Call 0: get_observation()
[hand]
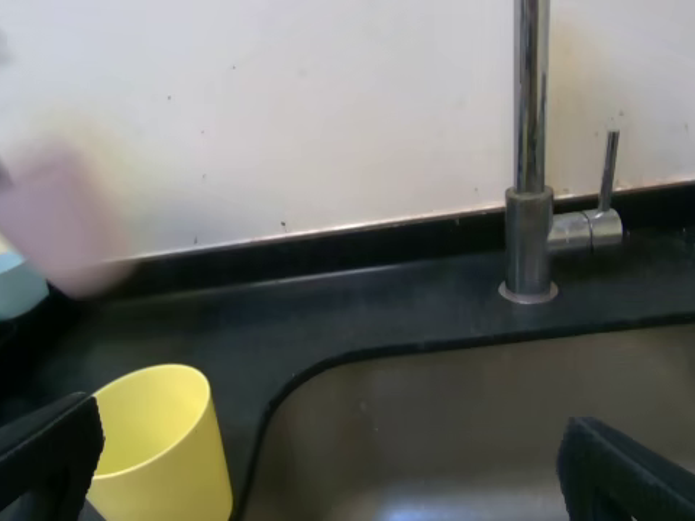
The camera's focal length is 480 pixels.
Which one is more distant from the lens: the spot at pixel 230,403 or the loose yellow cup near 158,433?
the spot at pixel 230,403
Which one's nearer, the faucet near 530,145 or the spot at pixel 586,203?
the faucet near 530,145
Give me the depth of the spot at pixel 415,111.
approximately 17.4in
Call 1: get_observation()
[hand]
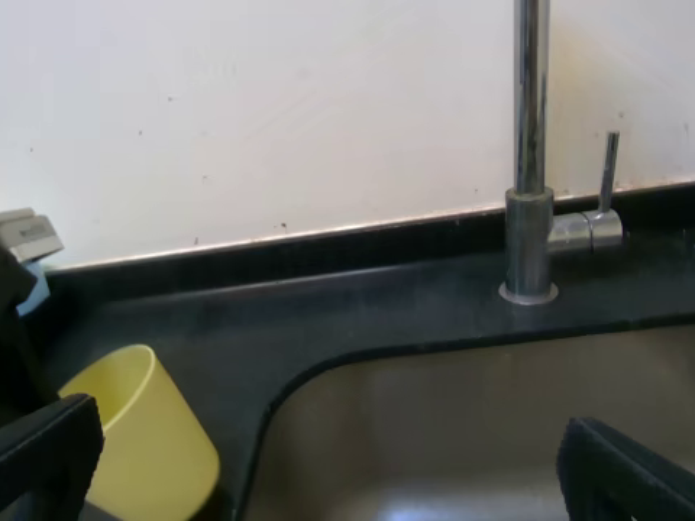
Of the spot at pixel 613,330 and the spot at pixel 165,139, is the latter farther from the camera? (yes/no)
yes
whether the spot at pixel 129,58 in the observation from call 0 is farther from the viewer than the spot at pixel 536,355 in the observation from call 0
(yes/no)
yes
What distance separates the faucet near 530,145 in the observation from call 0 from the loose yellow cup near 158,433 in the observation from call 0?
approximately 12.6in
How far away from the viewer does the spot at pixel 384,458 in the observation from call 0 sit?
approximately 15.3in
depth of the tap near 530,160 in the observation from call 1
approximately 14.2in
